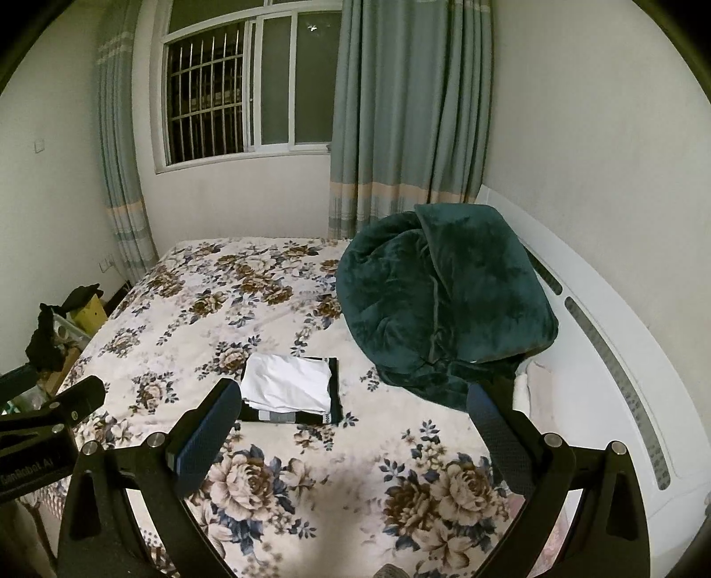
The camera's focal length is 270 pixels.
what is distance of the spot at pixel (504, 189) to the camera
(in centimeters) Answer in a sentence.
The distance between the lens and the spot at pixel (504, 189) is 110.3 cm.
Find the depth of the spot at pixel (156, 387). (in centimeters) Answer in a sentence.
Relative to the camera, the spot at pixel (156, 387) sits at a depth of 67.6 cm.
At what distance from the camera does the white garment located at (289, 386) appear, in centimeters? Answer in a sentence.
Along the camera's viewing axis, the white garment located at (289, 386) is 68.6 cm out.
If I drew a straight line from the spot at pixel (249, 194) to the white garment located at (289, 386), how long would it be, in centimeters? Answer in a sentence.
The Euclidean distance from the spot at pixel (249, 194) to the white garment located at (289, 386) measures 130.0 cm.
how far behind the black garment located at (333, 407), depth-wise, is the spot at pixel (305, 273), in centimeters? Answer in a sentence.
The front-to-back separation from the black garment located at (333, 407) back to the spot at pixel (305, 273) is 48.5 cm.
Which is nearest the camera out of the spot at pixel (223, 196) and the spot at pixel (521, 357)? Answer in a sentence.
Between the spot at pixel (223, 196) and the spot at pixel (521, 357), the one that comes first in depth is the spot at pixel (521, 357).
Could you estimate how far the spot at pixel (249, 194) is from the camera, in centimeters? Answer in a sentence.
The spot at pixel (249, 194) appears at a camera distance of 151.5 cm.
